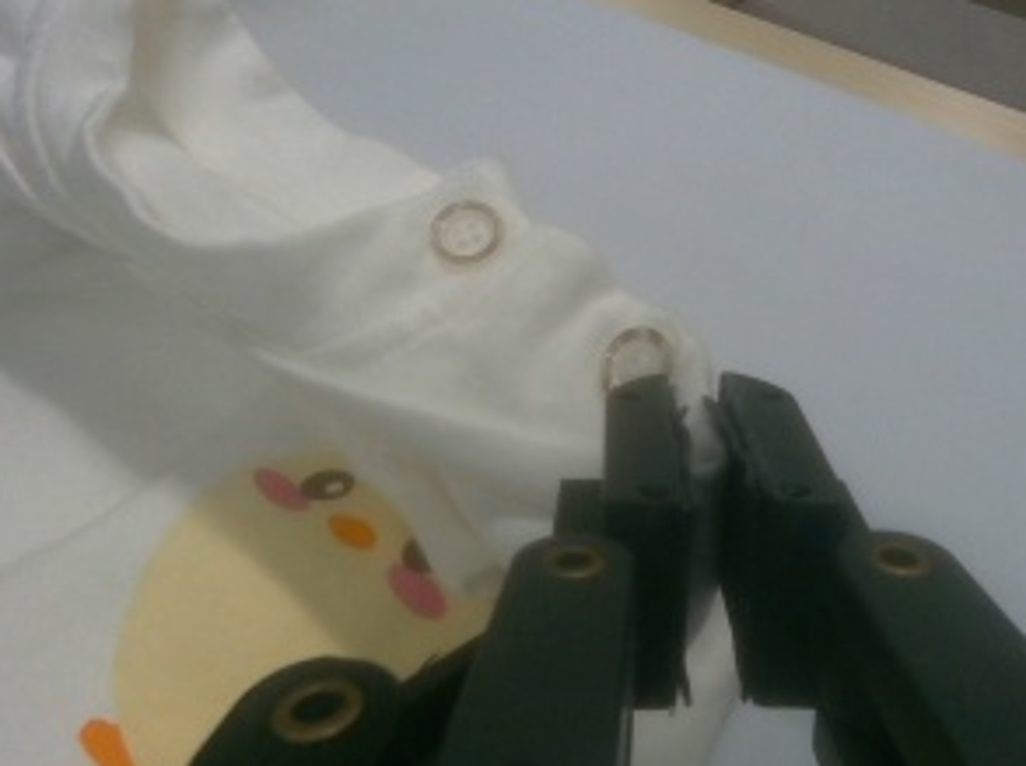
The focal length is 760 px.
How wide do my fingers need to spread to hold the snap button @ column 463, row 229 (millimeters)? Roughly 11 mm.
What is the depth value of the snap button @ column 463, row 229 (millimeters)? Roughly 123 mm.
